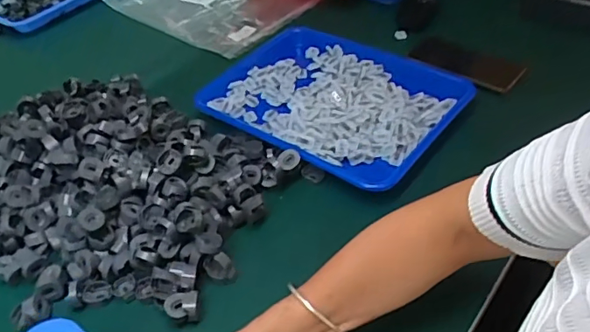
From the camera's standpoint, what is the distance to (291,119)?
0.70m

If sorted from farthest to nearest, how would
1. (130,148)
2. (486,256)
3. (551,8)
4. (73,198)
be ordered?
(551,8) → (130,148) → (73,198) → (486,256)

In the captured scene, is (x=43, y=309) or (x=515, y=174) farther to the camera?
(x=43, y=309)

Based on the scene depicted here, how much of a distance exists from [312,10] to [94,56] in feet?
1.53

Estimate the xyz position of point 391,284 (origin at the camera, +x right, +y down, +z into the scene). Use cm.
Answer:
(7.9, 9.7, 43.1)

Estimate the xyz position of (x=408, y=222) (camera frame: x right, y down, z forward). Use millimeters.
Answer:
(93, 46, 433)

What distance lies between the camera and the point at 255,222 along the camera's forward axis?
0.61 m

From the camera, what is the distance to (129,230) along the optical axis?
1.937 ft

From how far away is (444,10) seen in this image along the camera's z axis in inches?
34.40

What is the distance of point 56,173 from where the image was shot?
0.62 metres

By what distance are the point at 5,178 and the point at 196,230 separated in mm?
266

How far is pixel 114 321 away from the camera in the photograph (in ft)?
1.74

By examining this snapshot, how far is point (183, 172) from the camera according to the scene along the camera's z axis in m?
0.62

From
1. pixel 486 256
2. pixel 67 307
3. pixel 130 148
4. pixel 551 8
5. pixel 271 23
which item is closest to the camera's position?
pixel 486 256

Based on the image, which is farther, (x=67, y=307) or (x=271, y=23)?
(x=271, y=23)

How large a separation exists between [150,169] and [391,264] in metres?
0.31

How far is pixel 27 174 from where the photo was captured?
64.0cm

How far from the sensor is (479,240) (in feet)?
1.41

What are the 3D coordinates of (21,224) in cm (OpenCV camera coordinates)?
(-30.7, 6.5, 59.3)

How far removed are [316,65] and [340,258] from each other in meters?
0.43

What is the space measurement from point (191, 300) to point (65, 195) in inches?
8.01

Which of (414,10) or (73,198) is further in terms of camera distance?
(414,10)

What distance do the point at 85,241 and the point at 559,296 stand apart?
0.45 metres
